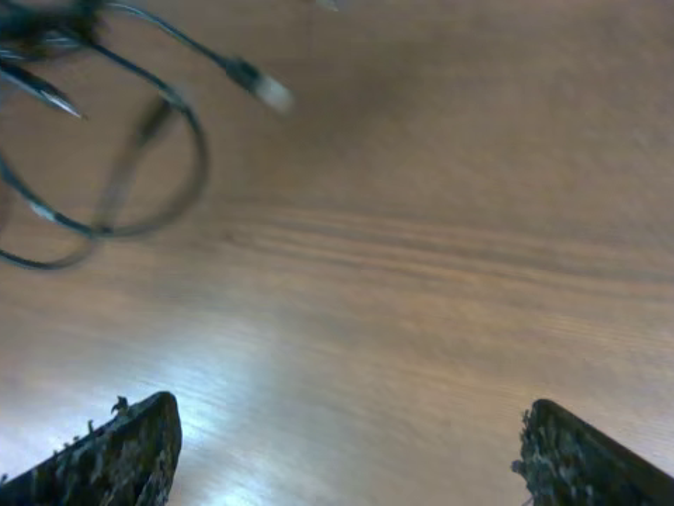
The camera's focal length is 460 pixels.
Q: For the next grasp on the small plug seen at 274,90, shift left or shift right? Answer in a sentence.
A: The lateral correction needed for the small plug seen at 274,90 is to the left.
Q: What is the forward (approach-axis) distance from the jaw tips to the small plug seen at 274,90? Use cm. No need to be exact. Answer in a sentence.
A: For the fingertips to be even with the small plug seen at 274,90, the arm must advance 33 cm.
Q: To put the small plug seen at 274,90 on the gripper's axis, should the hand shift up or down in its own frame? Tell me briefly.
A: Shift up.
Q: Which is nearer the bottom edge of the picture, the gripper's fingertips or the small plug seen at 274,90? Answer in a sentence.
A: The gripper's fingertips are closer to the bottom edge than the small plug seen at 274,90.
